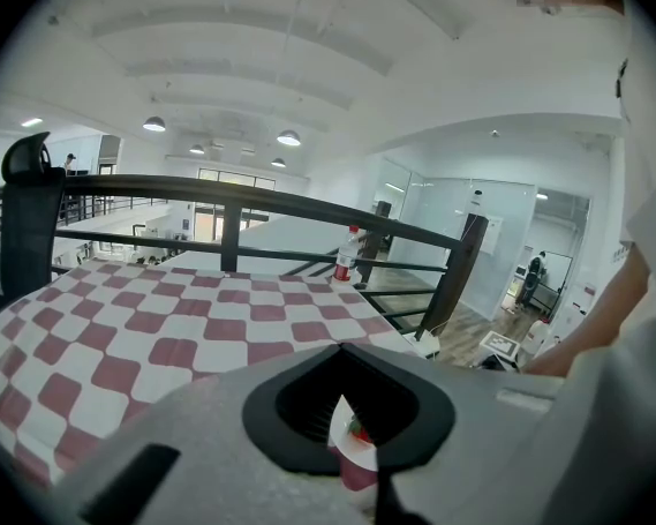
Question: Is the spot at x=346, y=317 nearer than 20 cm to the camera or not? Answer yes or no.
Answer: no

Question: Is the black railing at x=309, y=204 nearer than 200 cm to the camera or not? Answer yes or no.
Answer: yes

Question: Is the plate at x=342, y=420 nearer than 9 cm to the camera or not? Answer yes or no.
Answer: no

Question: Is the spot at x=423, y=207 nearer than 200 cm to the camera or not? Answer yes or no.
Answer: no

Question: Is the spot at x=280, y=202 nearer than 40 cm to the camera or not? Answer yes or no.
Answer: no

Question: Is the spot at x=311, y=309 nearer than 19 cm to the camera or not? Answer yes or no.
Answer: no

